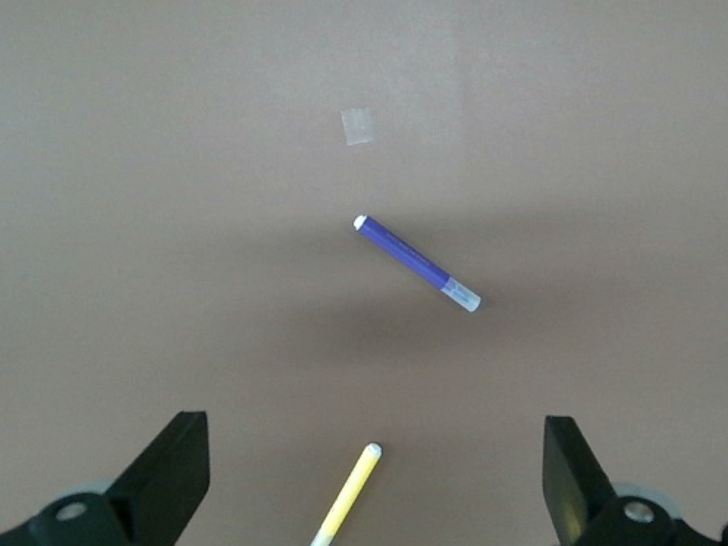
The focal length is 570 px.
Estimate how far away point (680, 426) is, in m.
0.537
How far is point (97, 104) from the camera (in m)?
0.492
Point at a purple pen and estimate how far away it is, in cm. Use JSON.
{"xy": [417, 264], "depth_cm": 51.0}
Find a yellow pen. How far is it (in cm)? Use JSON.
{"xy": [344, 502], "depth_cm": 53.8}
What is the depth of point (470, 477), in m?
0.544
